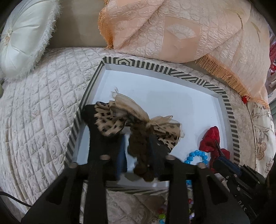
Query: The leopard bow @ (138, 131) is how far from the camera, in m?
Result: 0.134 metres
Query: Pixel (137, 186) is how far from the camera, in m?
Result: 0.133 metres
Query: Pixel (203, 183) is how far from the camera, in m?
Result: 0.047 metres
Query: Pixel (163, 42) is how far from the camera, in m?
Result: 0.234 metres
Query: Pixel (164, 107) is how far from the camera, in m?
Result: 0.200 metres
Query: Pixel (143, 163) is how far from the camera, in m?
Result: 0.115 metres
